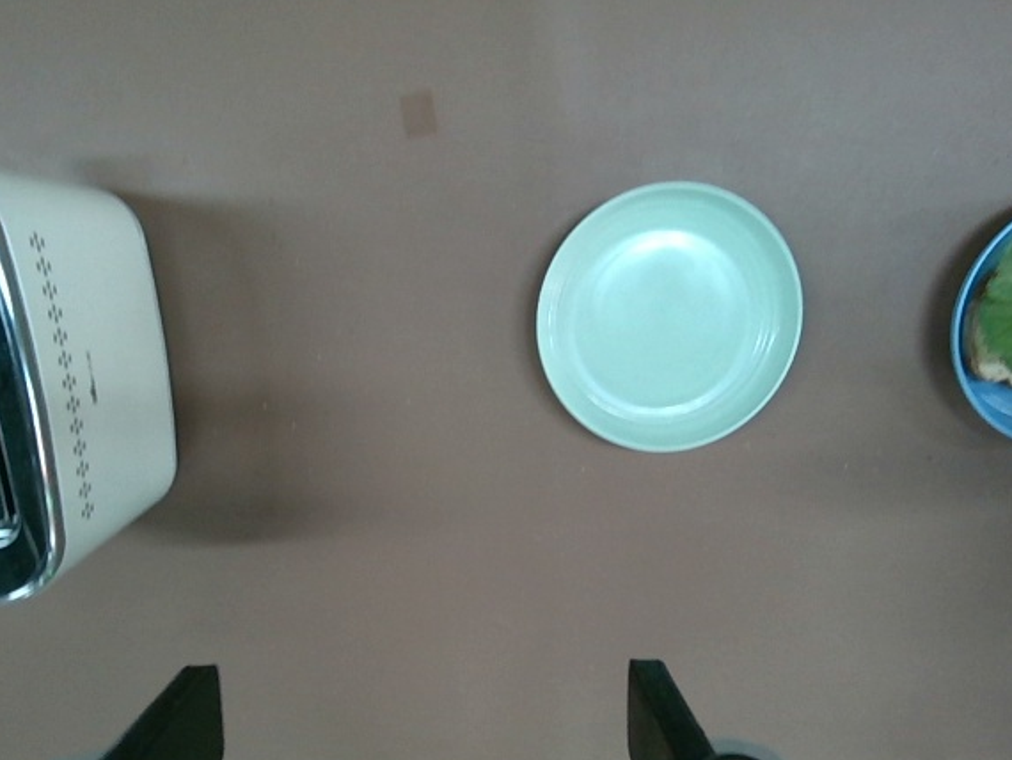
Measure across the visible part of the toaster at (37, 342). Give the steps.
Physical span ≈ 23.9 cm
Edge pixels: (37, 180), (37, 590)
Span in pixels = 590 - 180 = 410 px
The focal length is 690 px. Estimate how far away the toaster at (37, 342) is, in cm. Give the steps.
Depth = focal length * physical span / span in pixels = 690 * 23.9 / 410 = 40.2 cm
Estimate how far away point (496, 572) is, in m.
0.580
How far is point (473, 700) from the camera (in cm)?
60.8
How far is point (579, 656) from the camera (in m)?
0.597
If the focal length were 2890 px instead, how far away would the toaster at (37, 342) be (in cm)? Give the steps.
Depth = focal length * physical span / span in pixels = 2890 * 23.9 / 410 = 168.5 cm
